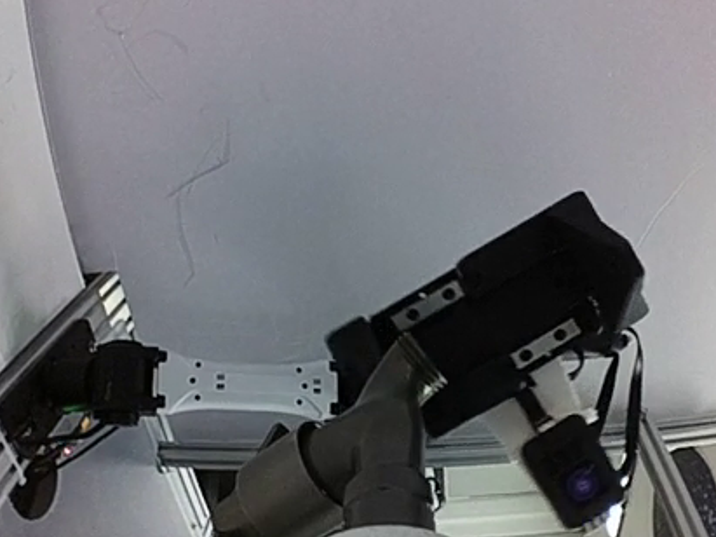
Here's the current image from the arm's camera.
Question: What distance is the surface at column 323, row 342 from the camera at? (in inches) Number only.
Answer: 30.8

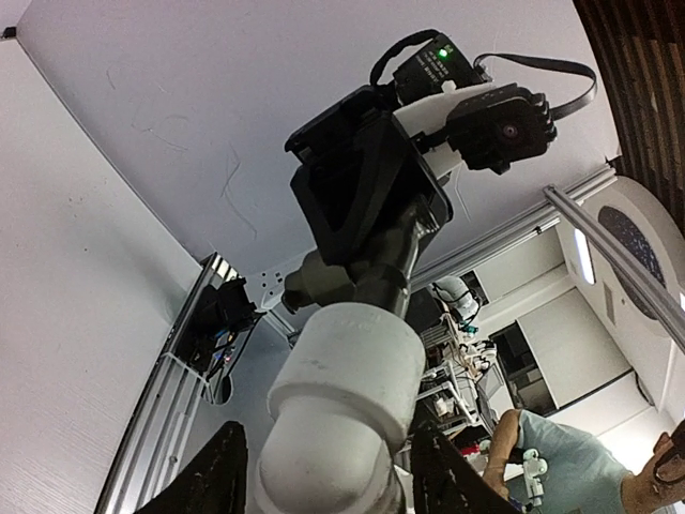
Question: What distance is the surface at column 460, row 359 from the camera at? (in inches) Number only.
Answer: 101.3

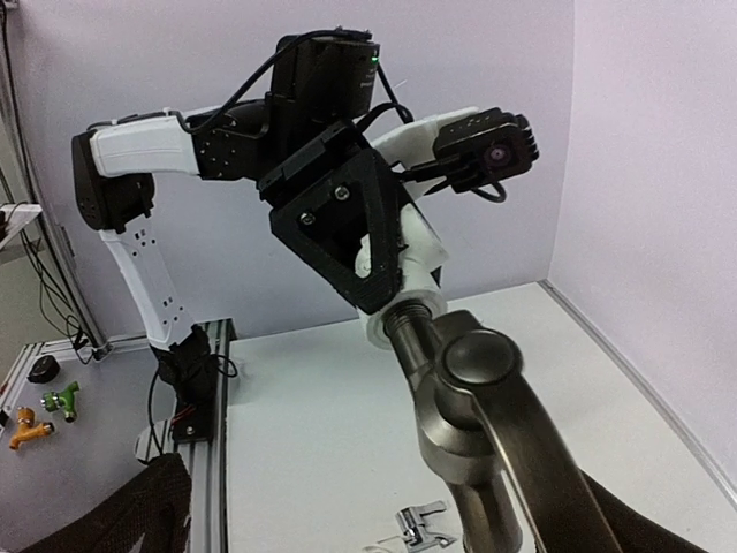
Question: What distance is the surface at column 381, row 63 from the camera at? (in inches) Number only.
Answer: 23.9

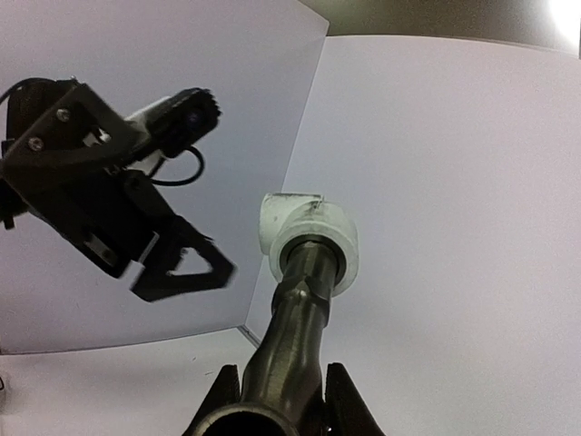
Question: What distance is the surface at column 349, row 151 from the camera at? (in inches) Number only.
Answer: 28.8

